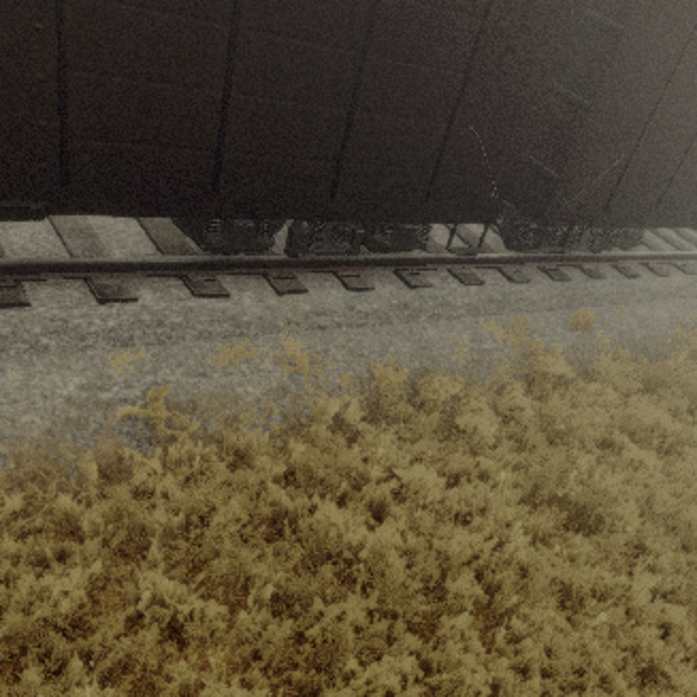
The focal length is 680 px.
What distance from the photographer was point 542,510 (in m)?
7.15

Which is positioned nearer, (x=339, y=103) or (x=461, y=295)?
(x=339, y=103)

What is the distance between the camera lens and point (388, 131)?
7762mm

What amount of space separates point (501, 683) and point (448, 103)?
603 centimetres

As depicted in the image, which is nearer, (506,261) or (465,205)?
(465,205)

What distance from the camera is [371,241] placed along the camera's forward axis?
9.73 meters

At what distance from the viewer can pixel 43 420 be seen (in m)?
6.22

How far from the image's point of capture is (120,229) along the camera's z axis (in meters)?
9.03

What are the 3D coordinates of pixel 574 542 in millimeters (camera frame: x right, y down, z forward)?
(2393, 2046, 6762)

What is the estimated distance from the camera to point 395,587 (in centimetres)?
560

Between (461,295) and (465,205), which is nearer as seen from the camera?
(465,205)

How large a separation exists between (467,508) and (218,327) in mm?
3410

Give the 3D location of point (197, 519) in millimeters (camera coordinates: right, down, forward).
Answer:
(-1295, 1503, 5893)

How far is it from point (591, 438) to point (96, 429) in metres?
5.84

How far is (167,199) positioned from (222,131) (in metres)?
0.80

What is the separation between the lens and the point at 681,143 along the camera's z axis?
10589mm

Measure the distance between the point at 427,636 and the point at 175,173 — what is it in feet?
15.7

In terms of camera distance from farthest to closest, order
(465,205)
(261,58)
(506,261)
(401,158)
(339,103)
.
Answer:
(506,261), (465,205), (401,158), (339,103), (261,58)

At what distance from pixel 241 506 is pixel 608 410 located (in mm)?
5658

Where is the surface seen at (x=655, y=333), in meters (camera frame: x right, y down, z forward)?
(5.29, -0.22, 11.48)

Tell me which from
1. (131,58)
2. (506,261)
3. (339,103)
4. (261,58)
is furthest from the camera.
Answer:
(506,261)

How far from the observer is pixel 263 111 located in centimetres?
693

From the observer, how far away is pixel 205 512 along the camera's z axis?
6075mm
